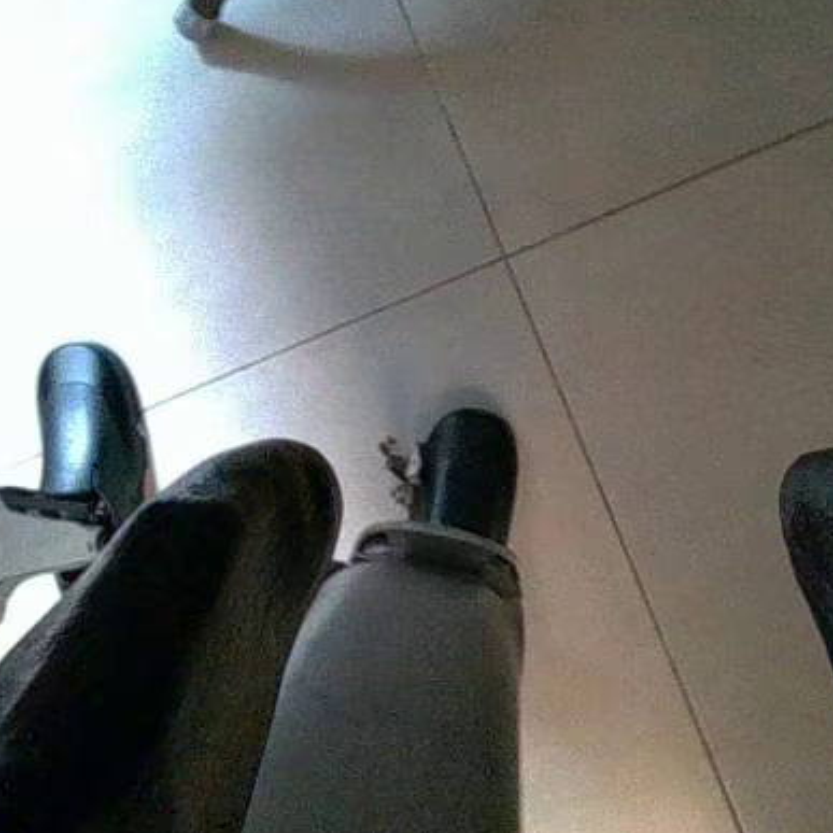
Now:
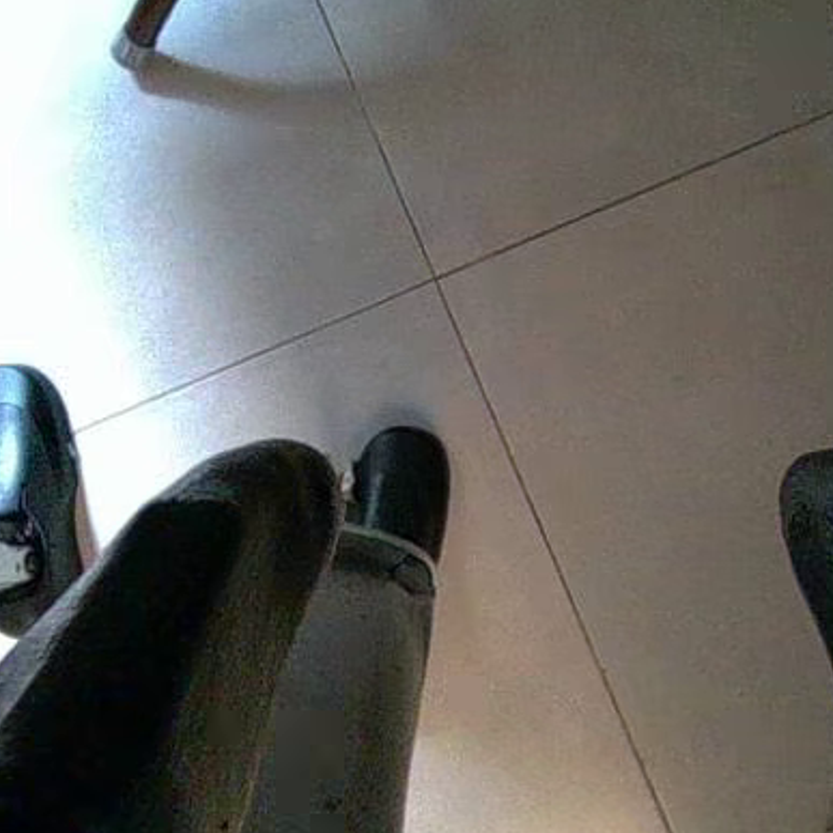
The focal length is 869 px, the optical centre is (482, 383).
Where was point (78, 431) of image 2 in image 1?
[147, 410]
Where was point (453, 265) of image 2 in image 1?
[523, 243]
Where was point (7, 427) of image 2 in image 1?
[79, 406]
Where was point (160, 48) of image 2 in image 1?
[224, 19]
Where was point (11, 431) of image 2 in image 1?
[83, 410]
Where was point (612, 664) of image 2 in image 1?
[681, 653]
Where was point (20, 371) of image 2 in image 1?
[91, 349]
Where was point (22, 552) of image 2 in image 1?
[94, 531]
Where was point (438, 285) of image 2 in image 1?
[507, 263]
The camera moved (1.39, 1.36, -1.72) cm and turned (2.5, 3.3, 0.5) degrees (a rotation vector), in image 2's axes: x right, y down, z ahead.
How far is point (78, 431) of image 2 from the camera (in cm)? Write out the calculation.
In image 1: (147, 410)
Lens distortion: small
With the camera's turn undone = (147, 410) rotated by (-2.5, -3.3, -0.5) degrees = (88, 452)
Disparity in y = 452 - 431 = 21 px
Pixels from centre = 452 - 383 = 69 px
Depth = (focal length * move down - pixels from centre * move ahead) / disparity = (869 * 1.36 - 69 * (-1.72)) / 21 = (1181.84 - (-118.68)) / 21 = 1300.52 / 21 = 61.9 cm
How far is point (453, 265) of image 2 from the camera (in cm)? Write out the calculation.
In image 1: (523, 243)
Lens distortion: small
With the camera's turn undone = (523, 243) rotated by (-2.5, -3.3, -0.5) degrees = (472, 282)
Disparity in x = 472 - 453 = 19 px
Pixels from centre = 472 - 482 = -10 px
Depth = (focal length * move right - pixels from centre * move ahead) / disparity = (869 * 1.39 - (-10) * (-1.72)) / 19 = (1207.91 - 17.2) / 19 = 1190.71 / 19 = 62.7 cm
